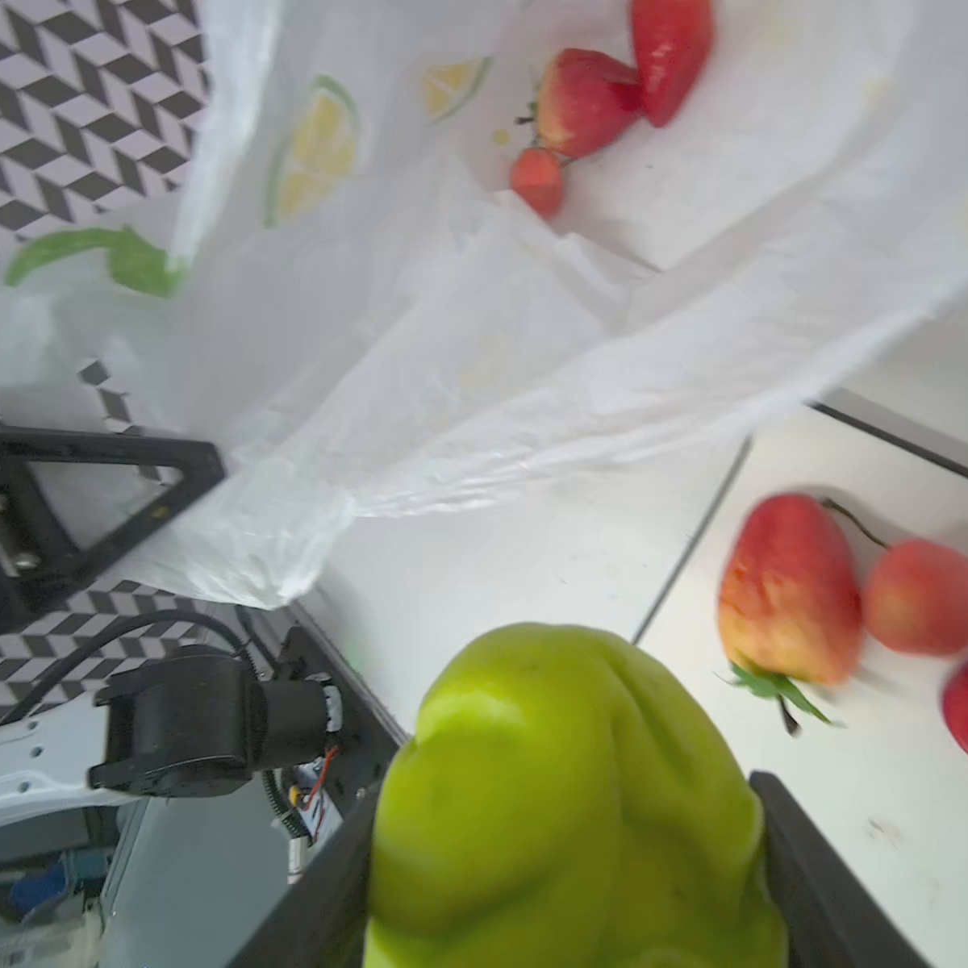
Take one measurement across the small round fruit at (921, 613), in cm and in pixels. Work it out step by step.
Physical size ≈ 3.7 cm
Endpoints: (909, 653), (943, 544)
Size in pixels = √((943 - 909)² + (653 - 544)²) = 114 px
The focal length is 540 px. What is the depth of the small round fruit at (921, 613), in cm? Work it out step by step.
Depth = focal length · physical size / size in pixels = 540 · 3.7 / 114 = 17.5 cm
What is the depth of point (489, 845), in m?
0.069
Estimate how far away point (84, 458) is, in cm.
19.8
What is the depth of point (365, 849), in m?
0.074
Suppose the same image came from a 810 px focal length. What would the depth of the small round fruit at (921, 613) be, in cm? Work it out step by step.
Depth = focal length · physical size / size in pixels = 810 · 3.7 / 114 = 26.3 cm
